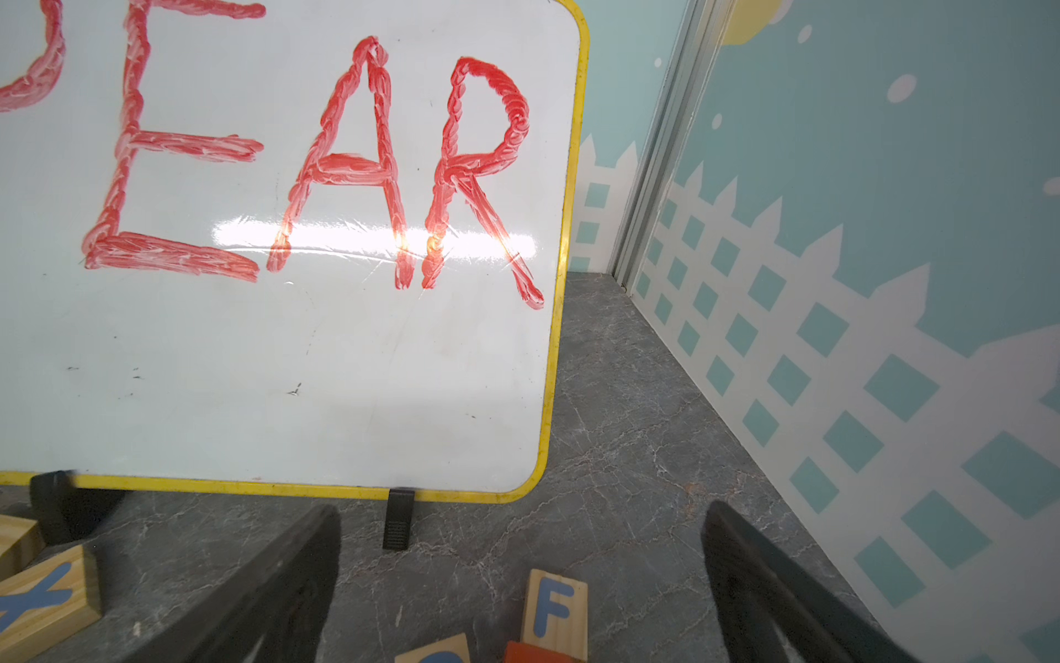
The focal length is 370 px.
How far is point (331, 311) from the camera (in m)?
0.195
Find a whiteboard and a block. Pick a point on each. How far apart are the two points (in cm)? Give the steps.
Whiteboard: pixel (207, 360), depth ≈ 18.5 cm
Block: pixel (557, 597), depth ≈ 17.9 cm
Offset across the image ≈ 20.4 cm
Depth offset = 18.5 − 17.9 = 0.6 cm
Total distance = √(offset across the image² + depth offset²) = √(20.4² + 0.6²) = 20.4 cm
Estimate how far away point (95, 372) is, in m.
0.177
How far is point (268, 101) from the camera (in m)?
0.192
